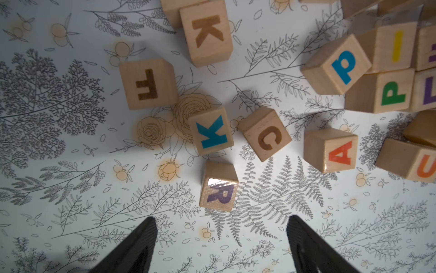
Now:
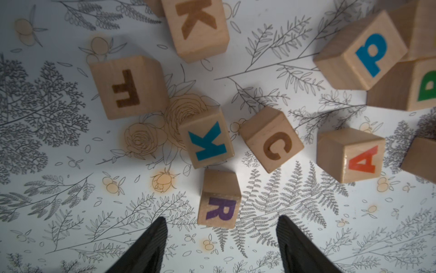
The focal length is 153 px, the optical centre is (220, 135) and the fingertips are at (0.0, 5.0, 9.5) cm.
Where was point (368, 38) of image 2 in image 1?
[341, 54]
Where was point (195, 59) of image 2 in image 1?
[203, 64]
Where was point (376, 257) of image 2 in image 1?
[357, 248]
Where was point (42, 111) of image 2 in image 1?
[65, 103]
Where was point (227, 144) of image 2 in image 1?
[228, 135]
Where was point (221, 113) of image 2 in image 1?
[224, 109]
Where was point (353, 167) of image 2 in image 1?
[332, 158]
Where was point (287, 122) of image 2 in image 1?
[278, 119]
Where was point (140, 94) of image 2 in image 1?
[158, 89]
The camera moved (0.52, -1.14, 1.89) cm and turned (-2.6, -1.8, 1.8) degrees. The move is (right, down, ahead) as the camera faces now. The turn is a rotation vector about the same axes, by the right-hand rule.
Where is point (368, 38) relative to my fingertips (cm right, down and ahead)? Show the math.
Same point in image 1: (341, 54)
Lens distortion: small
Without the rotation = (341, 54) rotated by (2.6, 1.8, -1.8) degrees = (350, 39)
Parallax in x = 350 - 368 = -18 px
Pixels from centre = 350 - 220 = 130 px
Depth = (focal length * move right - pixels from centre * move ahead) / parallax = (153 * 0.52 - 130 * 1.89) / (-18) = (79.56 - 245.7) / (-18) = -166.14 / (-18) = 9.2 cm
Right of the camera ≈ 9.0 cm
Down from the camera ≈ -5.5 cm
From the fingertips = (right, down, depth) - fingertips = (9.0, -5.5, 9.2) - (0.0, 5.0, 9.5) = (9.0, -10.5, -0.3) cm
Would closing now pinch that exact spot? no
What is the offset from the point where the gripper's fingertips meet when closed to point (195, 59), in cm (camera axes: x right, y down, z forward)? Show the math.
Same point in image 1: (203, 64)
Lens distortion: small
Without the rotation = (203, 64) rotated by (2.6, 1.8, -1.8) degrees = (205, 56)
Parallax in x = 205 - 195 = 10 px
Pixels from centre = 205 - 220 = -15 px
Depth = (focal length * move right - pixels from centre * move ahead) / parallax = (153 * 0.52 - (-15) * 1.89) / 10 = (79.56 - (-28.35)) / 10 = 107.91 / 10 = 10.8 cm
Right of the camera ≈ -1.7 cm
Down from the camera ≈ -5.0 cm
From the fingertips = (right, down, depth) - fingertips = (-1.7, -5.0, 10.8) - (0.0, 5.0, 9.5) = (-1.7, -10.0, 1.3) cm
Would closing now pinch that exact spot? no
